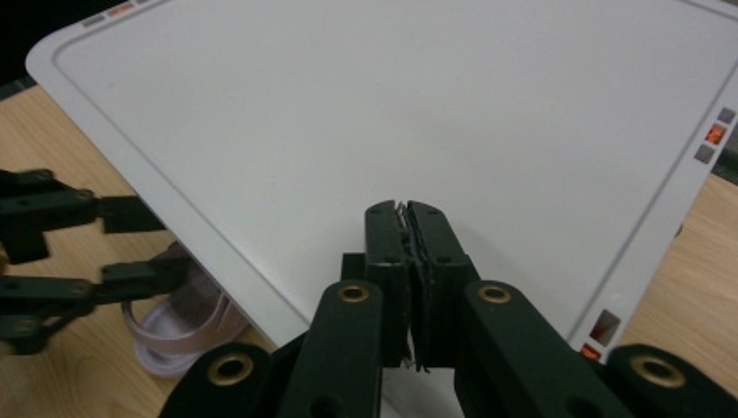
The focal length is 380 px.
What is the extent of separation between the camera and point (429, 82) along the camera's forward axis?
156mm

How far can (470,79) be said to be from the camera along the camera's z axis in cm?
15.7

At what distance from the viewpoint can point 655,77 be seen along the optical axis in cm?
15.9

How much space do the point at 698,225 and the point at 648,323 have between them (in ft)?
0.368

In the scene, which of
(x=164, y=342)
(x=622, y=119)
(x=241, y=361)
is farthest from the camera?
(x=164, y=342)

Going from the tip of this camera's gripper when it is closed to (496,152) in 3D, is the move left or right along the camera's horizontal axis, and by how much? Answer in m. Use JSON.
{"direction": "right", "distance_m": 0.037}

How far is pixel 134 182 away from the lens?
0.125 meters

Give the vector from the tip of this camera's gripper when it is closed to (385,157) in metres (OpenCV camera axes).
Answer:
(-0.003, -0.025, 0.021)

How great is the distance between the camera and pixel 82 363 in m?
0.254

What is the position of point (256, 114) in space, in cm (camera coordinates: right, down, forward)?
(-4.3, -3.6, 14.6)

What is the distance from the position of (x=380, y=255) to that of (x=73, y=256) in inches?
12.66

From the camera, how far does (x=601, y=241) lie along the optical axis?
11.6cm

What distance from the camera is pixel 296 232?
117mm

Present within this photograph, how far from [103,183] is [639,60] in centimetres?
39.7

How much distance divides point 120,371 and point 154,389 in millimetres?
27

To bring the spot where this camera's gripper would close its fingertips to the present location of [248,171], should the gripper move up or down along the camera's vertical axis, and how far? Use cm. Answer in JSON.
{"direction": "up", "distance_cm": 1.9}

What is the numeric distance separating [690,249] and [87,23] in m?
0.428

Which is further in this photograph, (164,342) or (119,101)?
(164,342)

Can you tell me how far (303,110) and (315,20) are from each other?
62mm

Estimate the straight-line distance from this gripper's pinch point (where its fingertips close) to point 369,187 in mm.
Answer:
22

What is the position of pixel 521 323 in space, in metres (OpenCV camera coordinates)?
(0.024, 0.018, 0.060)

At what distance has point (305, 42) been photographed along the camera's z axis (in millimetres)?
171

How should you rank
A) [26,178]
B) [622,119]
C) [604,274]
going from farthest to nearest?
[26,178] > [622,119] > [604,274]

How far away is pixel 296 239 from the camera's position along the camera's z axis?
0.378 ft

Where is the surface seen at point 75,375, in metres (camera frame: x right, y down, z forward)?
(-0.195, 0.111, 0.250)

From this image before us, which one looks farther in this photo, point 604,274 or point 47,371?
point 47,371

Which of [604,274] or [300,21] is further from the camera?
[300,21]
